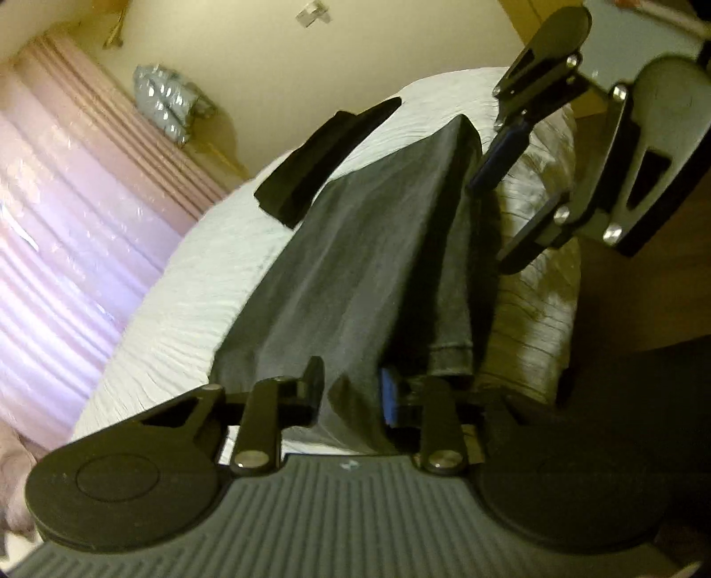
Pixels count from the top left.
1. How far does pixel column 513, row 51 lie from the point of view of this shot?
roughly 101 cm
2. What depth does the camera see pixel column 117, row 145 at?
roughly 170 cm
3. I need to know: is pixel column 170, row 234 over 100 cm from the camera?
yes
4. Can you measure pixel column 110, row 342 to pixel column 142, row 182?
roughly 108 cm
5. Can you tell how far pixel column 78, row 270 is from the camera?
roughly 154 cm
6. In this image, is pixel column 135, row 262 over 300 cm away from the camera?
no
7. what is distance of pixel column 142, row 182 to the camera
roughly 185 cm
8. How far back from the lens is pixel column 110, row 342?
roughly 167 cm
